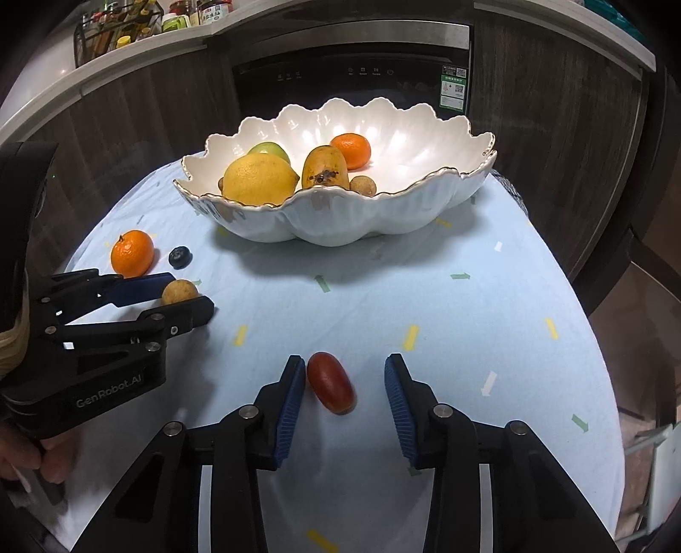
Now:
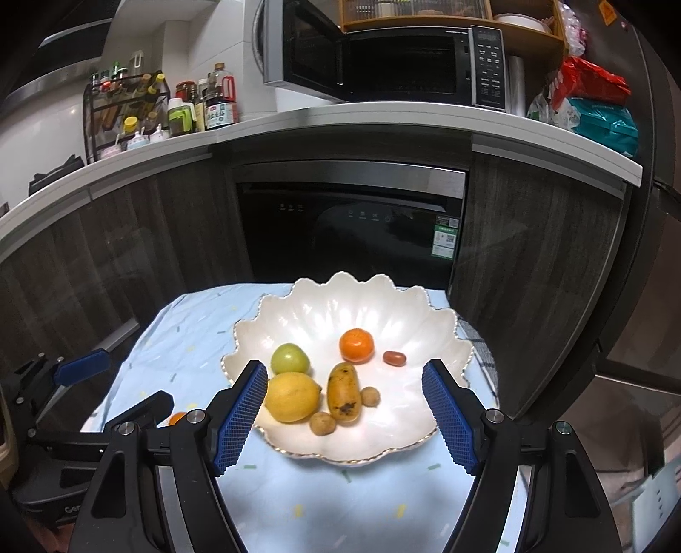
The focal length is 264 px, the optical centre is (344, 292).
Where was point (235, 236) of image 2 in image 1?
[232, 120]
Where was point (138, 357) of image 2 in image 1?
[112, 216]
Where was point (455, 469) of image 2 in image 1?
[493, 285]
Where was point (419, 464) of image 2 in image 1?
[435, 271]
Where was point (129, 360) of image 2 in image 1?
[102, 222]
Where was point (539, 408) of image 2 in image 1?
hidden
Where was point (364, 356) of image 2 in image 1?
[359, 160]
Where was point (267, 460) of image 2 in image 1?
[216, 271]
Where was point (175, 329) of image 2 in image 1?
[155, 185]
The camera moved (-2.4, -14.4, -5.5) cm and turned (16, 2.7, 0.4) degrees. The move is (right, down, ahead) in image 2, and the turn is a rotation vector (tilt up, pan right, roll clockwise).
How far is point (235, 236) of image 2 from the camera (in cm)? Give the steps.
In image 1: (232, 120)
Lens distortion: too large to triangulate
Estimated depth ≈ 74.5 cm
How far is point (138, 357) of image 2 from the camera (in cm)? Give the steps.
In image 1: (112, 216)
Lens distortion: too large to triangulate
Estimated depth ≈ 32.8 cm
